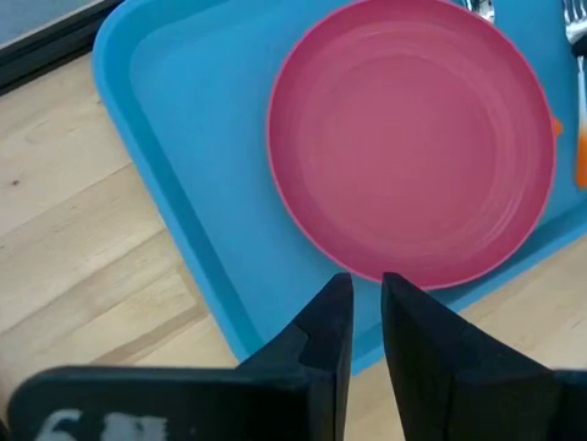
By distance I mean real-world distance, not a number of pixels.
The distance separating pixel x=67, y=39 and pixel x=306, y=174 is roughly twenty-one centimetres.
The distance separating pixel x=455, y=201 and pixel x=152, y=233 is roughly twenty-five centimetres.
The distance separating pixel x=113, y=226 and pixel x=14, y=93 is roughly twelve centimetres.
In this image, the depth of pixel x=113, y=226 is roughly thirty-one centimetres.
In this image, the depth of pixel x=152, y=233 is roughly thirty-one centimetres.
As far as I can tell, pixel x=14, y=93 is thirty-two centimetres from the camera.
